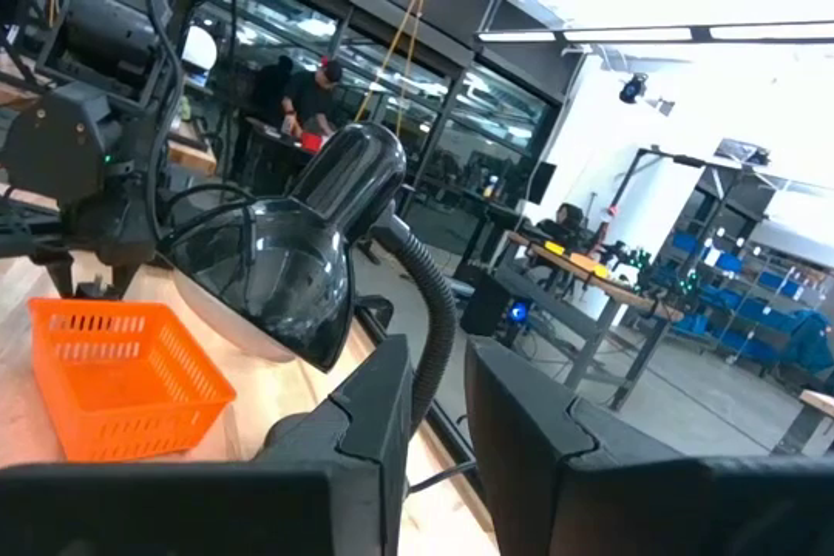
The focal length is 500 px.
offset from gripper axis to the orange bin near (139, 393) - Left by 22.8 centimetres and down by 18.3 centimetres.
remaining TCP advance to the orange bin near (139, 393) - 26.2 centimetres.
